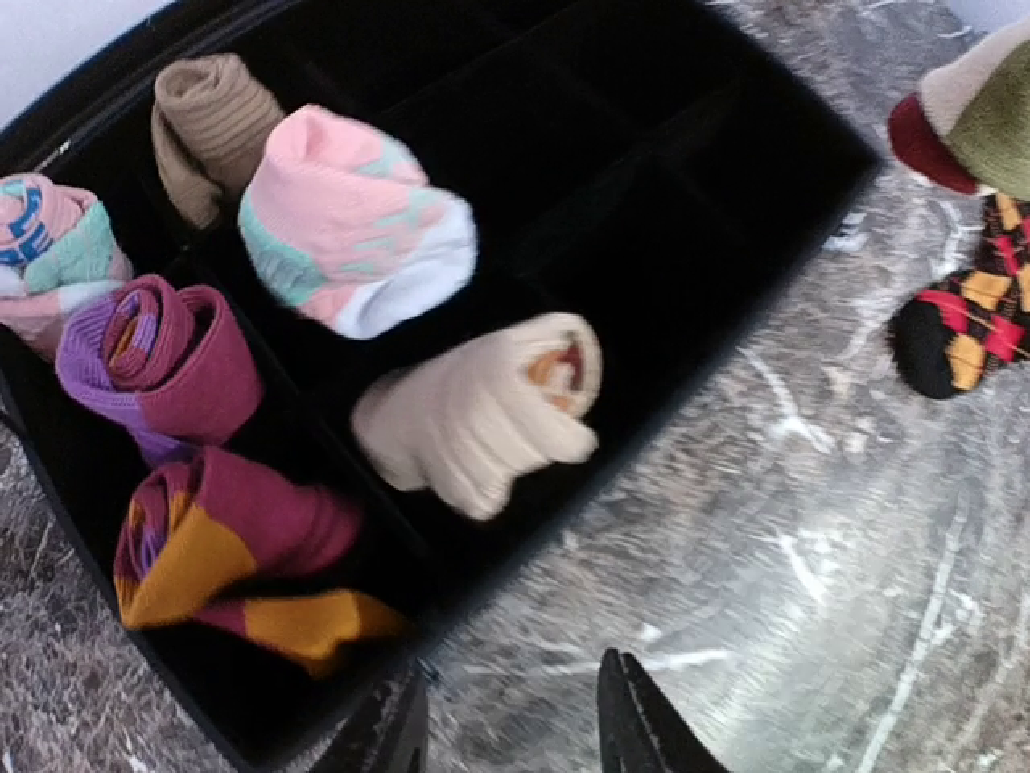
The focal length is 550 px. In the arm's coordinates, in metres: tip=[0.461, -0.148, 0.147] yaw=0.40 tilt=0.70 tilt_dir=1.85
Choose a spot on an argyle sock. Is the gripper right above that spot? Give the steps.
Argyle sock: at (959, 330)
Spot straight below the gripper: (483, 607)
Offset right in the image ≈ 0.282 m
Offset up in the image ≈ 0.124 m
Image right, in the arm's axes = (cos(yaw), sin(yaw)) = (cos(0.40), sin(0.40)) = (0.921, 0.389)
Image up, in the arm's axes = (-sin(yaw), cos(yaw)) = (-0.389, 0.921)
Move = offset right × image right + offset up × image up = 0.282 × (0.921, 0.389) + 0.124 × (-0.389, 0.921) = (0.211, 0.224) m
Target = tip + move = (0.461, -0.148) + (0.211, 0.224) = (0.672, 0.076) m
Distance to move = √(0.211² + 0.224²) = 0.308 m
Lined up (within 0.02 m)? 0.308 ≥ 0.02, so no
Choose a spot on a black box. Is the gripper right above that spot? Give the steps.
Black box: at (652, 176)
Spot straight below the gripper: (483, 607)
Offset right in the image ≈ 0.070 m
Offset up in the image ≈ 0.170 m
Image right, in the arm's axes = (cos(yaw), sin(yaw)) = (cos(0.40), sin(0.40)) = (0.921, 0.389)
Image up, in the arm's axes = (-sin(yaw), cos(yaw)) = (-0.389, 0.921)
Move = offset right × image right + offset up × image up = 0.070 × (0.921, 0.389) + 0.170 × (-0.389, 0.921) = (-0.002, 0.184) m
Target = tip + move = (0.461, -0.148) + (-0.002, 0.184) = (0.459, 0.036) m
Distance to move = √((-0.002)² + 0.184²) = 0.184 m
Lined up (within 0.02 m)? 0.184 ≥ 0.02, so no
